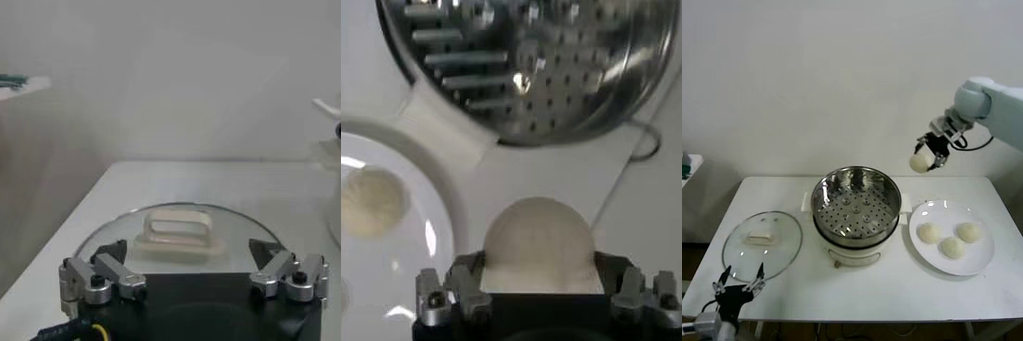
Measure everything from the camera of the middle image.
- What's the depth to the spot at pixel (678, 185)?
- Its depth is about 651 mm.
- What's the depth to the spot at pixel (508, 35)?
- Its depth is about 388 mm.
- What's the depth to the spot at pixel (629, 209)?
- Its depth is about 620 mm.
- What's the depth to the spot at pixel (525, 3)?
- Its depth is about 384 mm.
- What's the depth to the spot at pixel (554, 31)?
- Its depth is about 394 mm.
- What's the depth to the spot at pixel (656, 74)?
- Its depth is about 368 mm.
